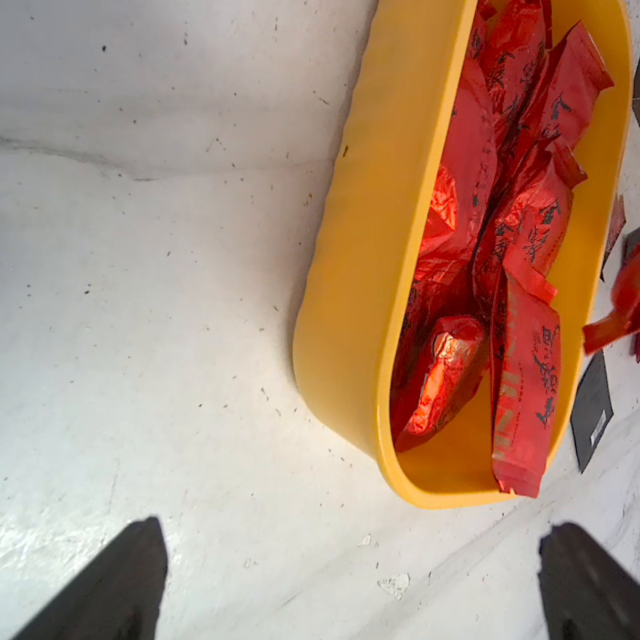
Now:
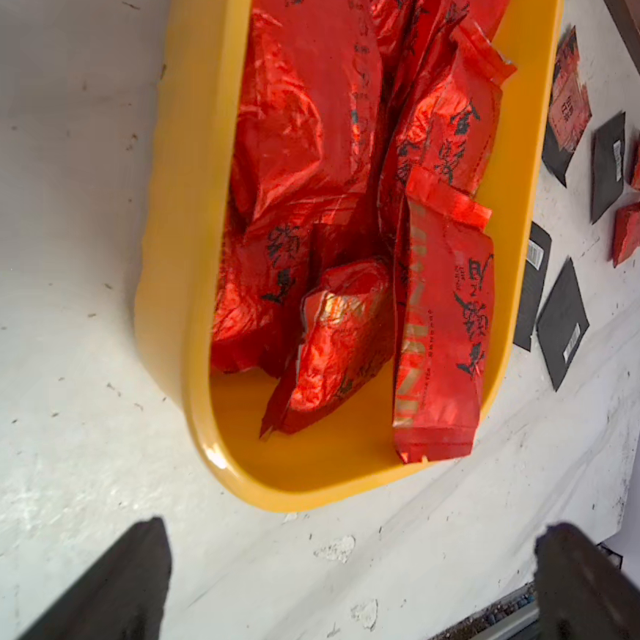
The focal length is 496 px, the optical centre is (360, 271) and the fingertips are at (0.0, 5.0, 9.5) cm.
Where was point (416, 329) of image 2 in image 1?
[511, 377]
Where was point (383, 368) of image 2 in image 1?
[468, 410]
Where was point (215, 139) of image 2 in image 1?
[423, 184]
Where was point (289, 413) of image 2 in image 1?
[404, 432]
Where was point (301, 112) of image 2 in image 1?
[444, 192]
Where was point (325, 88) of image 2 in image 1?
[462, 176]
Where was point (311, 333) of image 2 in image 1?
[433, 365]
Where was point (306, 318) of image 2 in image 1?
[432, 352]
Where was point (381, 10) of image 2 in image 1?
[496, 124]
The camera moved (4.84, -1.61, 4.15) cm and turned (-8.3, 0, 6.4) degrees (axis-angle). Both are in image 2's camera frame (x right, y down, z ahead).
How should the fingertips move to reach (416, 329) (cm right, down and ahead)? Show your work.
Match in image 1: (511, 377)
Lens distortion: small
Corrected for the turn = (511, 377) rotated by (8.3, 0, -6.4) degrees = (515, 287)
Parallax in x = 515 - 416 = 99 px
Pixels from centre = 515 - 360 = 155 px
Depth = (focal length * move right - pixels from centre * move ahead) / parallax = (496 * 4.84 - 155 * 4.15) / 99 = (2400.64 - 643.25) / 99 = 1757.39 / 99 = 17.8 cm
Right of the camera = (x - centre x) * depth / focal length = (416 - 360) * 17.8 / 496 = 2.0 cm
Down from the camera = (y - centre y) * depth / focal length = (329 - 271) * 17.8 / 496 = 2.1 cm
Offset = (right, down, depth) - fingertips = (2.0, 2.1, 17.8) - (0.0, 5.0, 9.5) = (2.0, -2.9, 8.3) cm
Between the fingers? no
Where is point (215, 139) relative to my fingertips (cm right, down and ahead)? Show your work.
Match in image 1: (423, 184)
Lens distortion: small
Corrected for the turn = (423, 184) rotated by (8.3, 0, -6.4) degrees = (411, 101)
Parallax in x = 411 - 215 = 196 px
Pixels from centre = 411 - 360 = 51 px
Depth = (focal length * move right - pixels from centre * move ahead) / parallax = (496 * 4.84 - 51 * 4.15) / 196 = (2400.64 - 211.65) / 196 = 2188.99 / 196 = 11.2 cm
Right of the camera: about -3.3 cm
Down from the camera: about -2.8 cm
Offset = (right, down, depth) - fingertips = (-3.3, -2.8, 11.2) - (0.0, 5.0, 9.5) = (-3.3, -7.8, 1.7) cm
Between the fingers? no
